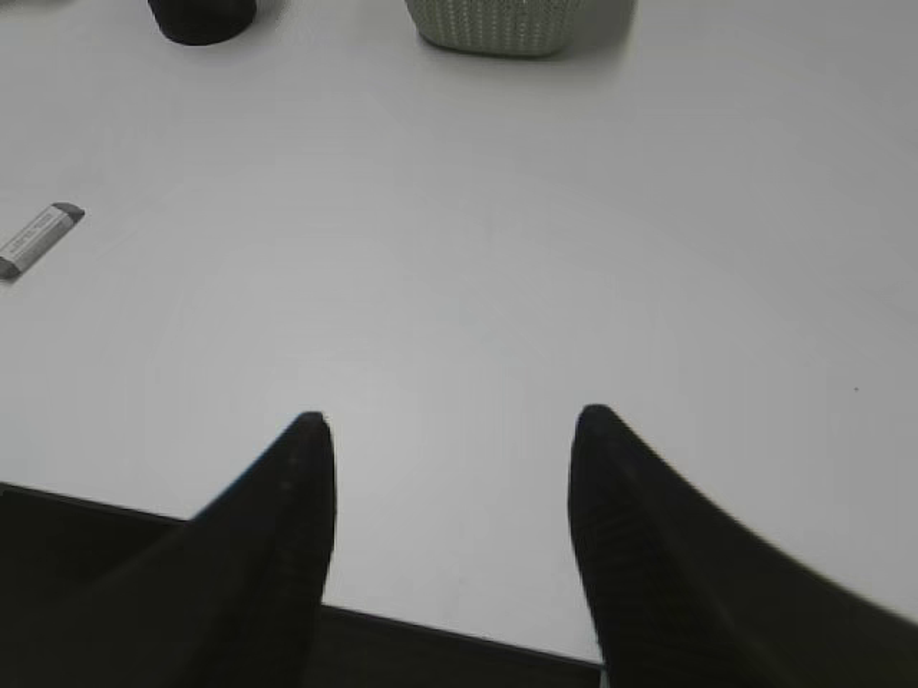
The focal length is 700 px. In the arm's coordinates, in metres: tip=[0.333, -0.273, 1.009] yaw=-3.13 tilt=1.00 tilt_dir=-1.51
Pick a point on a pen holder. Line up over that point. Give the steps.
Pen holder: at (495, 27)
Spot straight below the gripper: (484, 652)
Error right in the picture: about 0.021 m
Error up in the picture: about 0.389 m
Picture right, in the arm's axes = (cos(yaw), sin(yaw)) = (cos(-3.13), sin(-3.13)) = (-1.000, -0.012)
Picture up, in the arm's axes = (-sin(yaw), cos(yaw)) = (0.012, -1.000)
Move = error right * picture right + error up * picture up = 0.021 * (-1.000, -0.012) + 0.389 * (0.012, -1.000) = (-0.016, -0.389) m
Goal = tip + move = (0.333, -0.273) + (-0.016, -0.389) = (0.317, -0.662) m
Distance to move = sqrt((-0.016)^2 + (-0.389)^2) = 0.389 m
Already lined up (within 0.02 m)? 0.389 >= 0.02, so no
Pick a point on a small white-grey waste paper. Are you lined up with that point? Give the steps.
Small white-grey waste paper: at (59, 218)
Spot straight below the gripper: (484, 652)
Error right in the picture: about -0.254 m
Error up in the picture: about 0.248 m
Picture right, in the arm's axes = (cos(yaw), sin(yaw)) = (cos(-3.13), sin(-3.13)) = (-1.000, -0.012)
Picture up, in the arm's axes = (-sin(yaw), cos(yaw)) = (0.012, -1.000)
Move = error right * picture right + error up * picture up = -0.254 * (-1.000, -0.012) + 0.248 * (0.012, -1.000) = (0.257, -0.245) m
Goal = tip + move = (0.333, -0.273) + (0.257, -0.245) = (0.590, -0.518) m
Distance to move = sqrt(0.257^2 + (-0.245)^2) = 0.355 m
Lined up (within 0.02 m)? 0.355 >= 0.02, so no
